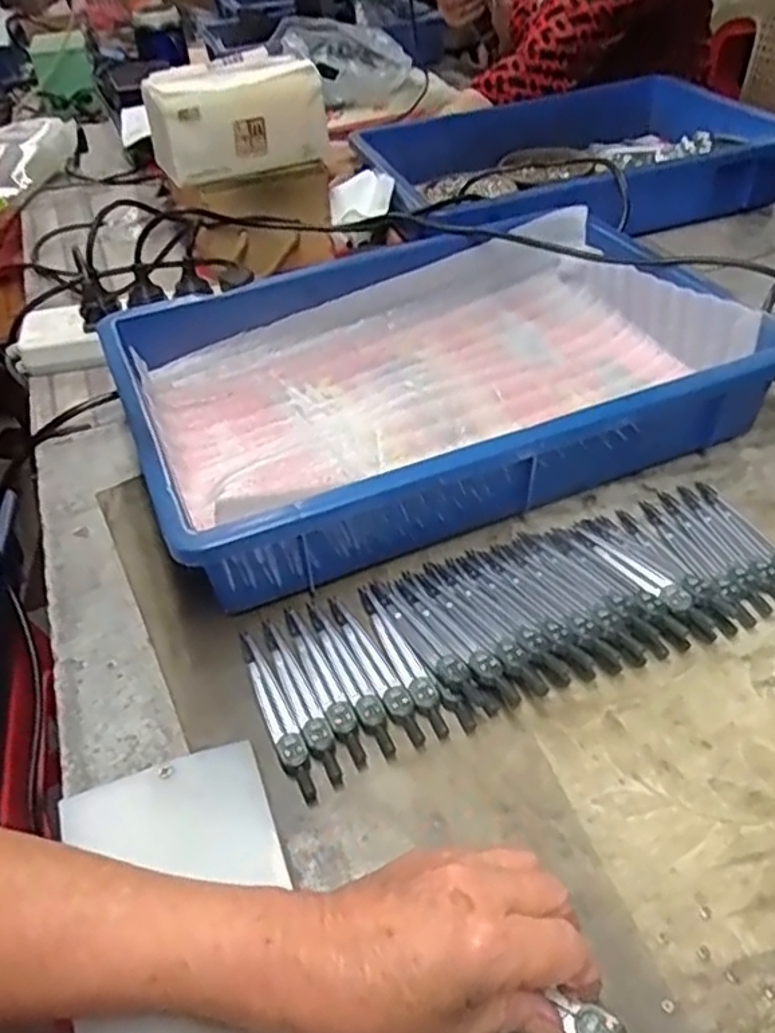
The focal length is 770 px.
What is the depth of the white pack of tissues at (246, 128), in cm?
73.0
